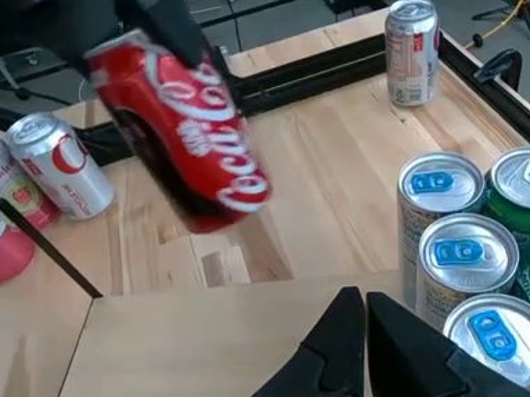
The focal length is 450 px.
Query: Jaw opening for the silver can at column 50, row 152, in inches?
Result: Around 2.5 inches across.
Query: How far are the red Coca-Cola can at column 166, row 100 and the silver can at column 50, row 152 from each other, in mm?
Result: I'd say 320 millimeters.
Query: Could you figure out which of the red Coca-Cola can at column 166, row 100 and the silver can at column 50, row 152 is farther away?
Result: The silver can.
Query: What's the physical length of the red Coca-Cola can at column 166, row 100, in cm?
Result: Looks like 11.6 centimeters.
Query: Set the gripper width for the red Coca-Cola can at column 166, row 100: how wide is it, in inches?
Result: Just about 2.5 inches.
